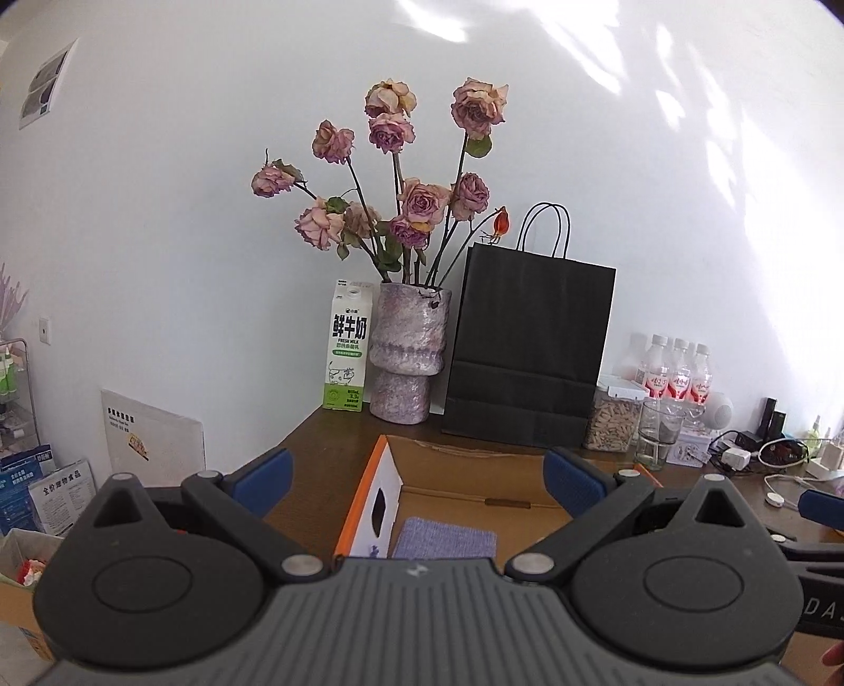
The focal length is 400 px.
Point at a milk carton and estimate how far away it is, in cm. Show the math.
Pixel: (353, 298)
Edges: (342, 409), (354, 282)
Size in pixels = sqrt((354 - 342)^2 + (409 - 282)^2) = 128 px
Physical size: about 23.2 cm
Depth = focal length * physical size / size in pixels = 400 * 23.2 / 128 = 72.5 cm
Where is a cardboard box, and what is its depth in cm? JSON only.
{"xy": [479, 489], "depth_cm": 45.8}
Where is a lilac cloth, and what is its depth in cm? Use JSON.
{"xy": [423, 539], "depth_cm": 36.2}
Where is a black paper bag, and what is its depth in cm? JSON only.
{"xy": [534, 315], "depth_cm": 63.9}
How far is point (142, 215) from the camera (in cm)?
80.1
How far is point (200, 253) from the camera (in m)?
0.799
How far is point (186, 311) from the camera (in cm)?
82.7
